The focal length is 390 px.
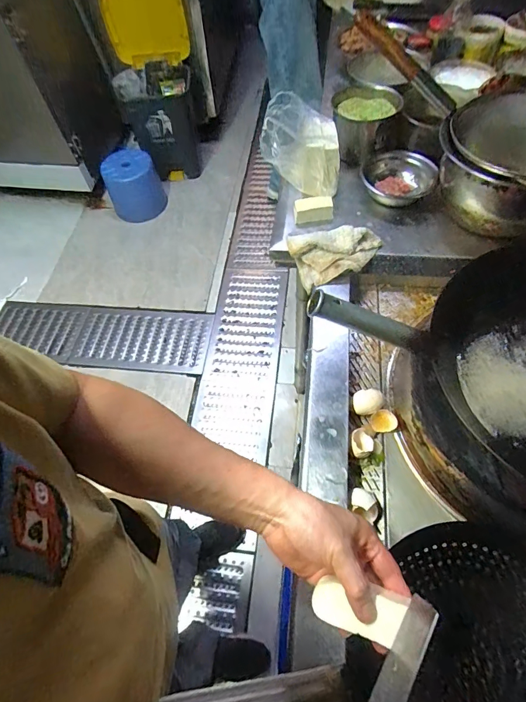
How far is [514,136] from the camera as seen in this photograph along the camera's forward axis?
0.780 metres

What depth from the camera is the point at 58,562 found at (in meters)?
0.244

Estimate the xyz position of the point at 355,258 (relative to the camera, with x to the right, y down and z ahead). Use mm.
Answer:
(178, -179, 755)

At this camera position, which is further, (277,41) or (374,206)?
(277,41)

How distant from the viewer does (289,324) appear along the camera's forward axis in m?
1.641

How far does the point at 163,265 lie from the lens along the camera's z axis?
5.666ft

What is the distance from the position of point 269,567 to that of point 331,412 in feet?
2.706

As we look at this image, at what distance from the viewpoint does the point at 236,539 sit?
4.014ft

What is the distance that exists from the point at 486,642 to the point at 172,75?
252.6cm

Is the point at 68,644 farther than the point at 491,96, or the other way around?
the point at 491,96

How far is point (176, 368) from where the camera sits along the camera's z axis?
5.112ft

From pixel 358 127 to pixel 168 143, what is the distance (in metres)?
1.512

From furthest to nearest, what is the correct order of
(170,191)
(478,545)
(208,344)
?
1. (170,191)
2. (208,344)
3. (478,545)

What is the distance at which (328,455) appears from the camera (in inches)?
22.87

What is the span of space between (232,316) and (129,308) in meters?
0.457

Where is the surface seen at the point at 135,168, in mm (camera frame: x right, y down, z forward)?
(-573, -824, 1765)

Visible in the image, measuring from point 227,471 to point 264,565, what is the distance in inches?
39.66

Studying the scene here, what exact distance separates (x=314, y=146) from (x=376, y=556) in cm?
74.7

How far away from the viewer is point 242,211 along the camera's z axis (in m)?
2.024

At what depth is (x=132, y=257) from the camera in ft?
5.777

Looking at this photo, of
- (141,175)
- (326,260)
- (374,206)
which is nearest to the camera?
(326,260)

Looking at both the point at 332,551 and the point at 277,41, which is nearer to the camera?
the point at 332,551

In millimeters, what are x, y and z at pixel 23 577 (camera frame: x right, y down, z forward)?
(-132, 124, 215)
